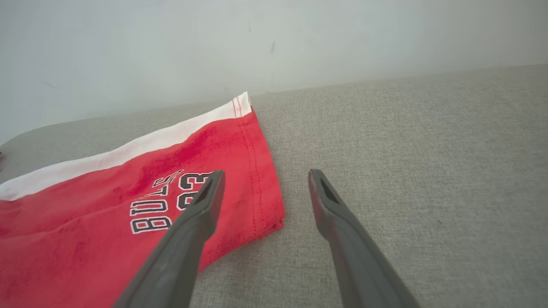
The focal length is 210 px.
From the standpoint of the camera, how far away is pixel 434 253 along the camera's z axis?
11.4 cm

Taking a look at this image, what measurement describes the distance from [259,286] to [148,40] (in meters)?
0.407

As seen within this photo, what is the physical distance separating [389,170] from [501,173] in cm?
7.7

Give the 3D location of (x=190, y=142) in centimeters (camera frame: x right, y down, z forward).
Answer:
(-7.6, -1.0, 19.3)

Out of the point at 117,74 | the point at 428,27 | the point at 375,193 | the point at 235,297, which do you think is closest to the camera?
the point at 235,297

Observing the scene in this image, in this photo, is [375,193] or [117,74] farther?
[117,74]

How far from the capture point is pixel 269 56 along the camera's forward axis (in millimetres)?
357

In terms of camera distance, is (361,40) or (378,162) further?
(361,40)

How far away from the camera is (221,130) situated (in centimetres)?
19.7

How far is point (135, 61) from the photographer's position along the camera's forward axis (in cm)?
37.9

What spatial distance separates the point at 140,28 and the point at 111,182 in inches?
11.17

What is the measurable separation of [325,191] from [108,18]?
43.7 centimetres

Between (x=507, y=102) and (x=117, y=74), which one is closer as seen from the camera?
(x=507, y=102)

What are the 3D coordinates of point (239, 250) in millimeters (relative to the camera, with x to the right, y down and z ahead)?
(-20, 59, 127)

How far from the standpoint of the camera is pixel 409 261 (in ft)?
0.371

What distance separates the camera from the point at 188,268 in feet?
0.219

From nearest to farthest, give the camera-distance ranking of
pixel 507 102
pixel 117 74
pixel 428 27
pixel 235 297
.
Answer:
pixel 235 297, pixel 507 102, pixel 428 27, pixel 117 74

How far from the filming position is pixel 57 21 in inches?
12.85

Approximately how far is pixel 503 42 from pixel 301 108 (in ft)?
1.219

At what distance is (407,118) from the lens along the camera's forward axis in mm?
185

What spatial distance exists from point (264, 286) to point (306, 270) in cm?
2.5

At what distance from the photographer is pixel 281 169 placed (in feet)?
0.532

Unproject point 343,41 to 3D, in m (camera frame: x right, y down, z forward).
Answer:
(0.113, -0.178, 0.331)
